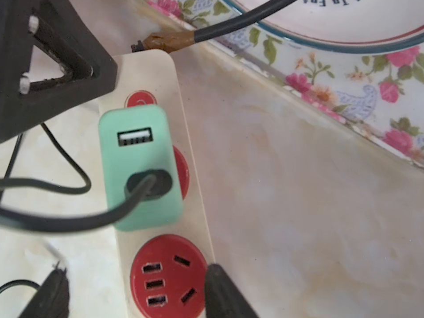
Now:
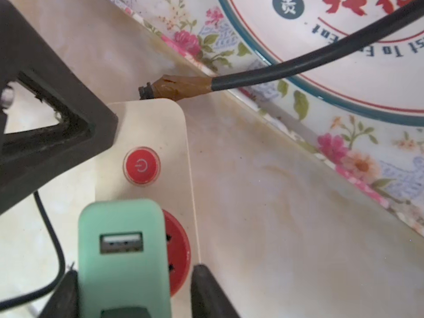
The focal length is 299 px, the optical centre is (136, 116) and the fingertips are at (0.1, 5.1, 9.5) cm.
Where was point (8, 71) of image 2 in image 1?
[33, 0]
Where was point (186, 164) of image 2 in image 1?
[179, 102]
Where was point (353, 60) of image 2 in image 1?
[309, 10]
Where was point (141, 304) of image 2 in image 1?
[157, 168]
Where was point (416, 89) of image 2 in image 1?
[361, 27]
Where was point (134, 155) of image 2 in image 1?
[134, 97]
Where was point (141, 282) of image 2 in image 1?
[155, 158]
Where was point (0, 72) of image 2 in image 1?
out of view
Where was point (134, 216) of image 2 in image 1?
[143, 118]
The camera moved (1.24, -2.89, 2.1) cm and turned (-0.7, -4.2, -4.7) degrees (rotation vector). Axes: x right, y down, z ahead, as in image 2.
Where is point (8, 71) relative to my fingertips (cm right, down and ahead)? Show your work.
In image 1: (33, 0)
Lens distortion: small, but non-square pixels can throw off triangulation
Estimated depth ≈ 8.2 cm
Right of the camera = (x − centre x) × depth ÷ focal length = (8 − 136) × 8.2 ÷ 299 = -3.5 cm
Down from the camera = (y − centre y) × depth ÷ focal length = (71 − 116) × 8.2 ÷ 299 = -1.2 cm
Offset = (right, down, depth) − fingertips = (-3.5, -1.2, 8.2) − (0.1, 5.1, 9.5) = (-3.6, -6.3, -1.3) cm
Would closing now pinch that exact spot? no
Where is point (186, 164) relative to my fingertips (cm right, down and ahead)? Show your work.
In image 1: (179, 102)
Lens distortion: small
Corrected for the turn = (179, 102) rotated by (0.7, 4.2, 4.7) degrees = (203, 103)
Disparity in y = 103 − 164 = -61 px
Pixels from centre = 103 − 116 = -13 px
Depth = (focal length × move down − pixels from centre × move ahead) ÷ disparity = (299 × (-2.89) − (-13) × 2.1) ÷ (-61) = (-864.11 − (-27.3)) ÷ (-61) = -836.81 ÷ (-61) = 13.7 cm
Right of the camera = (x − centre x) × depth ÷ focal length = (186 − 136) × 13.7 ÷ 299 = 2.3 cm
Down from the camera = (y − centre y) × depth ÷ focal length = (164 − 116) × 13.7 ÷ 299 = 2.2 cm
Offset = (right, down, depth) − fingertips = (2.3, 2.2, 13.7) − (0.1, 5.1, 9.5) = (2.2, -2.9, 4.2) cm
Would closing now pinch that exact spot? no
